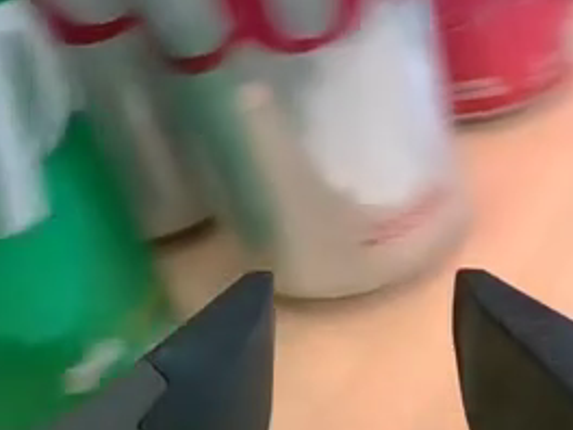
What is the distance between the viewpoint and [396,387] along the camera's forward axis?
150 millimetres

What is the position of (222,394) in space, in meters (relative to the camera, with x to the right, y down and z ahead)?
(-0.006, 0.018, 0.072)

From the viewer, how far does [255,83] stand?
0.144 m

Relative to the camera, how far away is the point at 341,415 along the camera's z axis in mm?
148

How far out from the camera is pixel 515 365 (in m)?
0.079

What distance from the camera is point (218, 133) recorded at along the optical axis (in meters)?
0.158

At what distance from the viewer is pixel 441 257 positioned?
0.589ft

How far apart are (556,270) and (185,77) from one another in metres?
0.096

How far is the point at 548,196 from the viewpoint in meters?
0.187

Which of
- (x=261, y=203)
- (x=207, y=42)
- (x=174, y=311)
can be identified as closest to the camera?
(x=207, y=42)

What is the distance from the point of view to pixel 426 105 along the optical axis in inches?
6.14

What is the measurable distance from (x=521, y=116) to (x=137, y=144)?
12.0 cm

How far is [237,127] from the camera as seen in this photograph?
0.501 feet

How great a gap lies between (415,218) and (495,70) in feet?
0.253

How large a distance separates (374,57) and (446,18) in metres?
0.074

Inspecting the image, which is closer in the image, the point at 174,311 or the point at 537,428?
the point at 537,428

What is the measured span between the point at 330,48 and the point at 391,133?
0.96 inches

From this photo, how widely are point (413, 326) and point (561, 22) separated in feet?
0.379

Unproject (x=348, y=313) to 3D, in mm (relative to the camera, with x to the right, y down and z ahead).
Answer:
(15, 24, 173)

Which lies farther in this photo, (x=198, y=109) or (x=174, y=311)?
(x=174, y=311)

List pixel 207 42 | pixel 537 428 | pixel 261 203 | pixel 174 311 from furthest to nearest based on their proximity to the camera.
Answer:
pixel 174 311 > pixel 261 203 > pixel 207 42 > pixel 537 428

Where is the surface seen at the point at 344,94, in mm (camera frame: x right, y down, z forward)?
(12, -25, 145)
